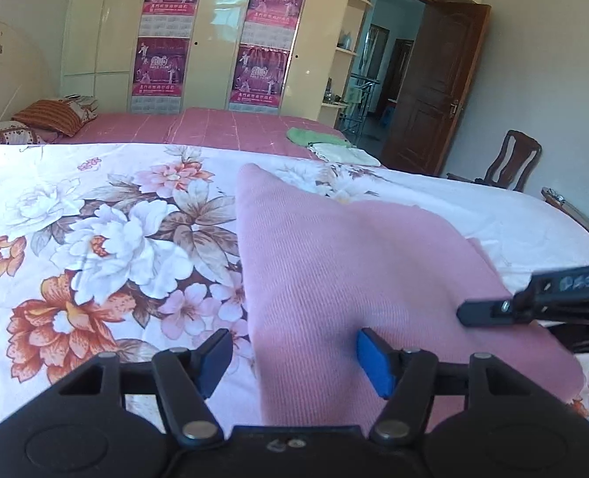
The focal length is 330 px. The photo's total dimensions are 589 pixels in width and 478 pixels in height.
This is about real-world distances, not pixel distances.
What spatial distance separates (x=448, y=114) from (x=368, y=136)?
2120 mm

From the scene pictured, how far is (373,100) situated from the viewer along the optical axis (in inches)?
205.21

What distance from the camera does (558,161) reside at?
5.391 feet

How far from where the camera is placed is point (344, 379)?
0.131 metres

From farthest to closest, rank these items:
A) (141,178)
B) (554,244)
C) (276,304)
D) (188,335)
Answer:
(554,244) → (141,178) → (188,335) → (276,304)

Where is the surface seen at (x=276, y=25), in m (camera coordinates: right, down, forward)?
(-0.129, -1.542, 1.988)

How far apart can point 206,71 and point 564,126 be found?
253.9 cm

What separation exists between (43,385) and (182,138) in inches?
49.35

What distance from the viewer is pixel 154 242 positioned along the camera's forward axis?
257mm

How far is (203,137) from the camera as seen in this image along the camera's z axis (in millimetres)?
1269

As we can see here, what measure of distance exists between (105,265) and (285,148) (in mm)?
1170

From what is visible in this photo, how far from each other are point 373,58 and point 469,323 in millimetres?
6306

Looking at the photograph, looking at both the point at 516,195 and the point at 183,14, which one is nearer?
the point at 516,195

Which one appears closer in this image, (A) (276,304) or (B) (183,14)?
(A) (276,304)

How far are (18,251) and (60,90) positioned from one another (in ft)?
7.901

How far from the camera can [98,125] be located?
1.433 m

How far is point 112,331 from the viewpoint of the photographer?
17.4 cm

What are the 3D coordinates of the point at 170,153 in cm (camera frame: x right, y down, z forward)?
(-16.8, -11.7, 41.1)

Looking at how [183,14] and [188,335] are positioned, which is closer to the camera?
[188,335]

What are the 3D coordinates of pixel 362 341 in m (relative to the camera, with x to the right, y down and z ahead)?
(0.029, 0.044, 0.134)

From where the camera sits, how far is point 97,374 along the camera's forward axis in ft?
0.248

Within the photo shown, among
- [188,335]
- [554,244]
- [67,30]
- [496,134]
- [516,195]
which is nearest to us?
[188,335]

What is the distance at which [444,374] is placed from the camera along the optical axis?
0.284 ft
